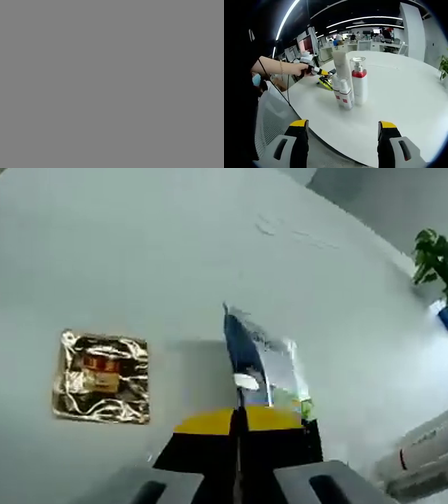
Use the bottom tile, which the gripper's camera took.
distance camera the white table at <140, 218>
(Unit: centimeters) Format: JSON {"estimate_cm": 26.1}
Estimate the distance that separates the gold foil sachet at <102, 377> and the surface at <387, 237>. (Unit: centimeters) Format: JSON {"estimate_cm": 302.2}
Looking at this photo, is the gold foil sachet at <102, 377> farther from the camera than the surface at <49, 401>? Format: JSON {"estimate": true}
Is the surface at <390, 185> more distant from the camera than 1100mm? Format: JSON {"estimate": true}
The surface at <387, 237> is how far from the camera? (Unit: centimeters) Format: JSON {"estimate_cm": 214.9}
